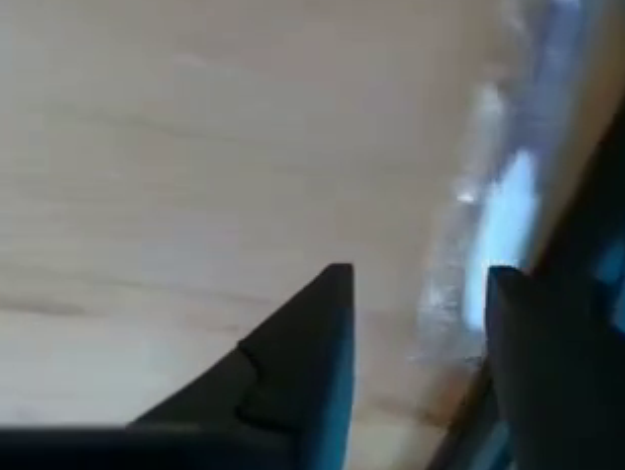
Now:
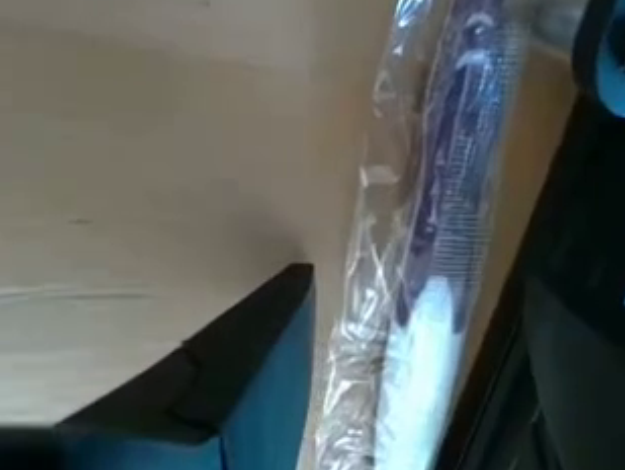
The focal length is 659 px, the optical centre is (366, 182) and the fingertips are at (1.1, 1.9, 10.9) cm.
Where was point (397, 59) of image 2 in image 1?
out of view
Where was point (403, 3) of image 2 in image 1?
out of view
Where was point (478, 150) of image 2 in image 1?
[564, 62]
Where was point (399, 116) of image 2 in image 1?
[513, 32]
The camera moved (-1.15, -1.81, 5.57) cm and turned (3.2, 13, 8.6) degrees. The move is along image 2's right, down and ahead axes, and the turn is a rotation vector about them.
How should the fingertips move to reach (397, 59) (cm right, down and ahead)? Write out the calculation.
In image 1: out of view, so can't triangulate
Depth ~ 10.0 cm
Right of the camera = (x - centre x) * depth / focal length = (397 - 366) * 10.0 / 659 = 0.5 cm
Down from the camera = (y - centre y) * depth / focal length = (59 - 182) * 10.0 / 659 = -1.9 cm
From the fingertips = (right, down, depth) - fingertips = (0.5, -1.9, 10.0) - (1.1, 1.9, 10.9) = (-0.6, -3.8, -0.9) cm
Is that point where the fingertips would close? no
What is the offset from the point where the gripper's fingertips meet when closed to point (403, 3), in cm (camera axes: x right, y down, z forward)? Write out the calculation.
In image 1: out of view, so can't triangulate
Depth ~ 9.6 cm
Right of the camera = (x - centre x) * depth / focal length = (403 - 366) * 9.6 / 659 = 0.5 cm
Down from the camera = (y - centre y) * depth / focal length = (3 - 182) * 9.6 / 659 = -2.6 cm
From the fingertips = (right, down, depth) - fingertips = (0.5, -2.6, 9.6) - (1.1, 1.9, 10.9) = (-0.6, -4.5, -1.3) cm
Is that point where the fingertips would close? no
